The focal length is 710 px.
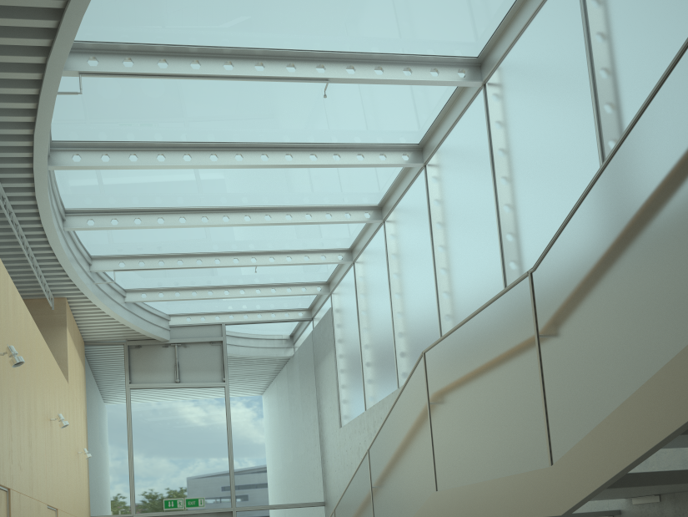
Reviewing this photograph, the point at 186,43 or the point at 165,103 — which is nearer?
the point at 186,43

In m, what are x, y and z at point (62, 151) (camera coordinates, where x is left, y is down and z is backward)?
(3.12, -1.12, -8.49)

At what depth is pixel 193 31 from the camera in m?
7.08

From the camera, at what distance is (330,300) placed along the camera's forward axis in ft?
46.7

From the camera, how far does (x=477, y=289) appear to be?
7.92 meters

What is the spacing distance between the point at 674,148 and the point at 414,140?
679cm

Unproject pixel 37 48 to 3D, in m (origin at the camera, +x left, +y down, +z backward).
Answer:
(2.42, -1.58, -6.29)

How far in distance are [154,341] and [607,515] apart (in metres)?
11.3

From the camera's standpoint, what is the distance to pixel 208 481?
45.5ft

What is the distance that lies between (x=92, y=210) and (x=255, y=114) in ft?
9.91

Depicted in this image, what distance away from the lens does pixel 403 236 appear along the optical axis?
33.9ft

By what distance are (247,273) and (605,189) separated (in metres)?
10.4

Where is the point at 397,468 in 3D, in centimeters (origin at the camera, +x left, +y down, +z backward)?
(-43, 164, -550)

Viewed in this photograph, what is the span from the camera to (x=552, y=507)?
328cm

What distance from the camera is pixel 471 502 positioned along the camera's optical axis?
13.5 feet

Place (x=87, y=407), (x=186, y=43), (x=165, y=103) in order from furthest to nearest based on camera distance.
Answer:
(x=87, y=407) > (x=165, y=103) > (x=186, y=43)

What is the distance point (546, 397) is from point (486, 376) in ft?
2.19

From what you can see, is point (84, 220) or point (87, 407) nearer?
point (84, 220)

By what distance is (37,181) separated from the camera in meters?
7.99

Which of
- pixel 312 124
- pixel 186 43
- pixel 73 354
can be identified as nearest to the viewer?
pixel 186 43

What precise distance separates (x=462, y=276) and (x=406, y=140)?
2.06 metres

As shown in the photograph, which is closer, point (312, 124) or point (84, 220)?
point (312, 124)

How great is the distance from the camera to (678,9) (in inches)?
209
